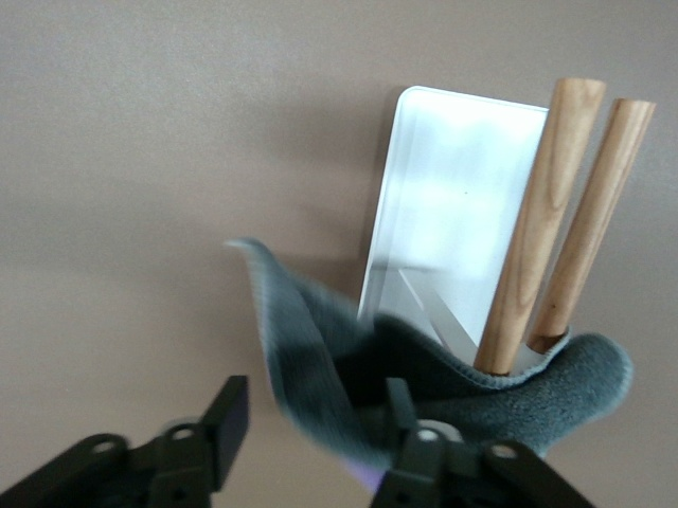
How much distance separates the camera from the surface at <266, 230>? 10.9 in
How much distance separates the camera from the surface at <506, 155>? 10.5 in
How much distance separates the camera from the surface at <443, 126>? 10.1 in
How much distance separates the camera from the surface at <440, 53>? 9.7 in
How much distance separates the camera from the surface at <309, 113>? 10.0 in
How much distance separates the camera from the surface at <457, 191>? 10.8 in
